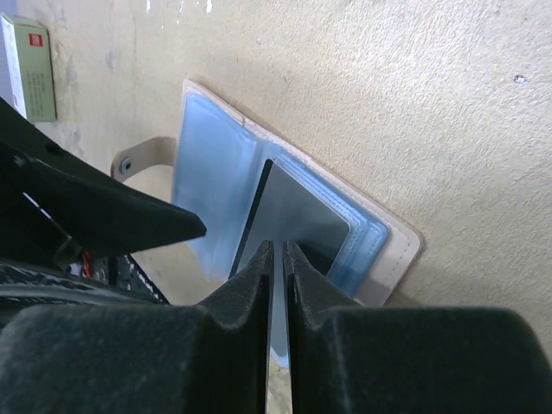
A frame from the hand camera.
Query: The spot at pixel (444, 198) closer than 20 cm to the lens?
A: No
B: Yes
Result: B
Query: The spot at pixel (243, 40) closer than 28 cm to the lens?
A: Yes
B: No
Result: A
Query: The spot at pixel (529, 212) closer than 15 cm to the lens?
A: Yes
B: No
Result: A
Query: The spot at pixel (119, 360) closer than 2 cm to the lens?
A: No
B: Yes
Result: A
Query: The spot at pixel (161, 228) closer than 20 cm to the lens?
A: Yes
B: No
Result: A
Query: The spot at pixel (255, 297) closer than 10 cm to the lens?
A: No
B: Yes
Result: B
